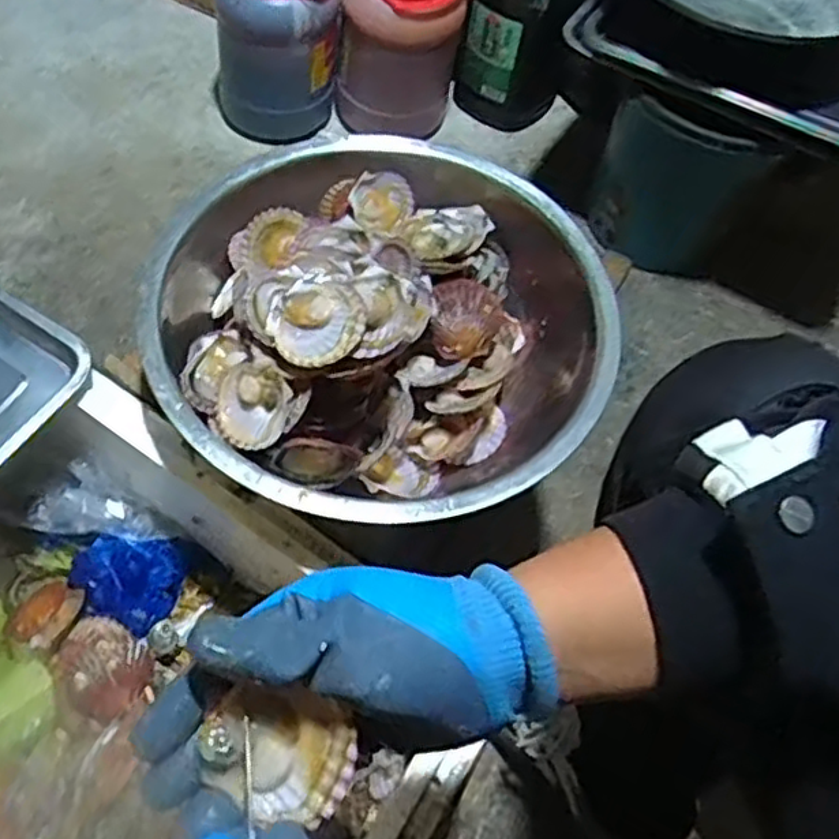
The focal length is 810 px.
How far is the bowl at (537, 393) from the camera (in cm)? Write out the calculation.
Edges: (136, 331), (622, 331)
Physical size ≈ 40.1 cm
Size in the image = 622 − 136 = 486 px
Distance = focal length × physical size / size in the image = 810 × 40.1 / 486 = 66.8 cm
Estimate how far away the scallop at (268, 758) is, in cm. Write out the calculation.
Edges: (197, 749), (358, 749)
Physical size ≈ 7.0 cm
Size in the image = 358 − 197 = 161 px
Distance = focal length × physical size / size in the image = 810 × 7.0 / 161 = 35.2 cm
